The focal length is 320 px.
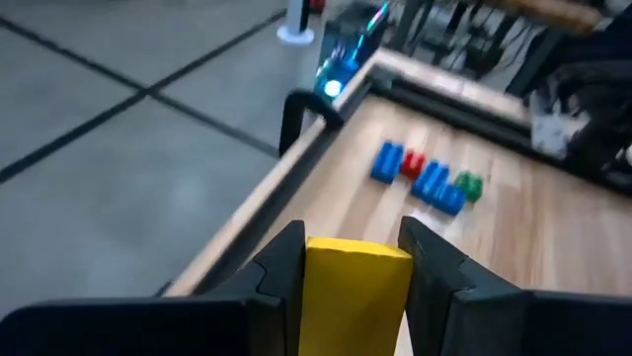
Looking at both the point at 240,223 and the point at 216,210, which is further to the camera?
the point at 216,210

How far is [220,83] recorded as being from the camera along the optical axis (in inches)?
78.16

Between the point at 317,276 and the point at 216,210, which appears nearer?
the point at 317,276

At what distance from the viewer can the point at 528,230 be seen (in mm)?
411

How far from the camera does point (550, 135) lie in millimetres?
525

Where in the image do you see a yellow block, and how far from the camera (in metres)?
[356, 285], 0.090 metres

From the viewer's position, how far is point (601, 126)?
0.455 meters

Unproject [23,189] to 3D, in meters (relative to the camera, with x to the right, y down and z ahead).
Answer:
(-1.218, 0.036, 1.308)

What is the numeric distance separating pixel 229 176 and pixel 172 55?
1.153 m

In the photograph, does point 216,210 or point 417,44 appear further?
point 417,44

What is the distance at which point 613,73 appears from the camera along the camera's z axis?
17.88 inches

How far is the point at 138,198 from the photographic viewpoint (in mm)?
1357

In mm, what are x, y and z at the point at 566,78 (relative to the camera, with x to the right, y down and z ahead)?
(434, -178, 553)

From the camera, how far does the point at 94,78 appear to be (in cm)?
184.3

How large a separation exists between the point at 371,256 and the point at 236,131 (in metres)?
1.722

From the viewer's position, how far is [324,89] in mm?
1818

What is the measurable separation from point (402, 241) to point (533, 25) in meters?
1.478

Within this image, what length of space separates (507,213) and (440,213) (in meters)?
0.098
